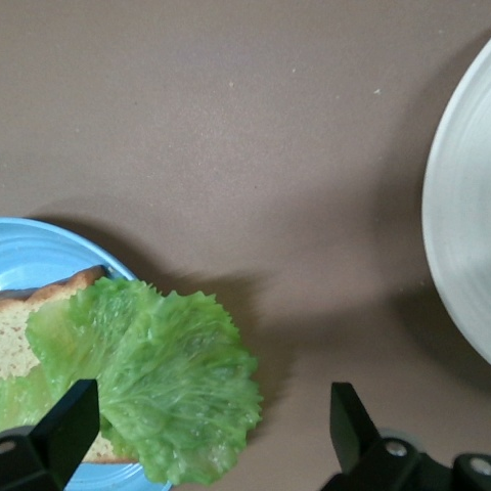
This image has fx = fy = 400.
### If the camera pans right, does the lettuce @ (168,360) leave the frame later or earlier than whatever is at the centre right now?
earlier

### Which side of the image centre has room free of the lettuce, right or left?
right

